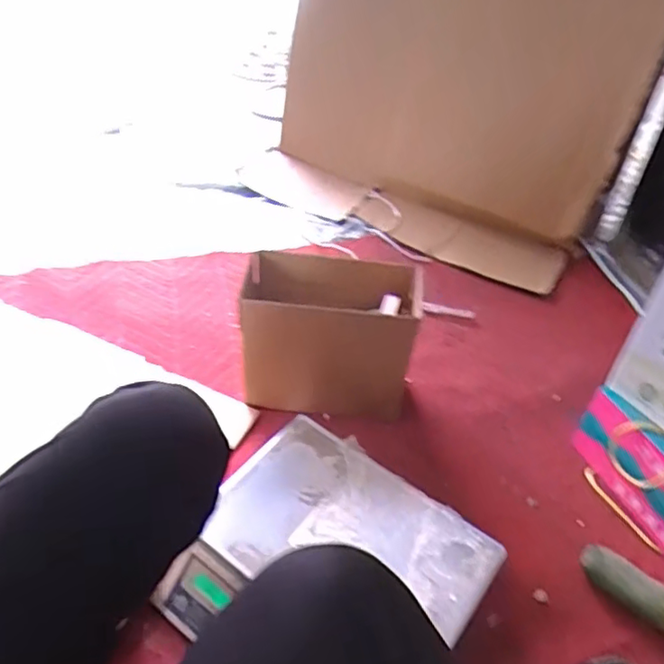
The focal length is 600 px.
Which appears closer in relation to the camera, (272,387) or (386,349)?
(386,349)

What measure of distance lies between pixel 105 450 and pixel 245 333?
44.5 centimetres

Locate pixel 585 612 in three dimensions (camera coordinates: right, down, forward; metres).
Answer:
(0.339, 0.376, 0.803)

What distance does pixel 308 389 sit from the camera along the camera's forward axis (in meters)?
1.007

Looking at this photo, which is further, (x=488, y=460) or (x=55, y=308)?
(x=55, y=308)

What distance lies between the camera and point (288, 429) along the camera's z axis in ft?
2.837

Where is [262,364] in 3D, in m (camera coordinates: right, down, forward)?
(-0.113, 0.053, 0.984)

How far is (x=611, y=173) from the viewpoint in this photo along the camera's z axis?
1235 millimetres

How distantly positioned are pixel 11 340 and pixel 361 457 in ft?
2.452

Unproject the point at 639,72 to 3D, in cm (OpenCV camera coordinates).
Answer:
(56.6, -47.8, 110.4)

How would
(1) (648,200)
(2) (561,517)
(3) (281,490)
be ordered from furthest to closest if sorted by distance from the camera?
(1) (648,200) → (2) (561,517) → (3) (281,490)

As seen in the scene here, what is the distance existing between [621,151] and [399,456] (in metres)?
0.774

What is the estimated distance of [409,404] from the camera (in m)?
1.022

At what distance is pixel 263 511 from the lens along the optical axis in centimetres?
78.1

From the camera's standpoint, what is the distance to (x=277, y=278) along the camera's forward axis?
976mm

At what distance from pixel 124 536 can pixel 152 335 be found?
63.4cm

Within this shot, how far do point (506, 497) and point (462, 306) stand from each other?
0.467 meters

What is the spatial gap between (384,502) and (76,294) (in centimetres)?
79.6

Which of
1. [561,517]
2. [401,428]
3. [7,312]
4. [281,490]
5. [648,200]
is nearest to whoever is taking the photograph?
[281,490]

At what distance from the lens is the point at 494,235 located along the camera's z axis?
1437 millimetres

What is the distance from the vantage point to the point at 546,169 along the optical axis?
130.6 centimetres

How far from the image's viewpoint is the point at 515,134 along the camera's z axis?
1.315 metres
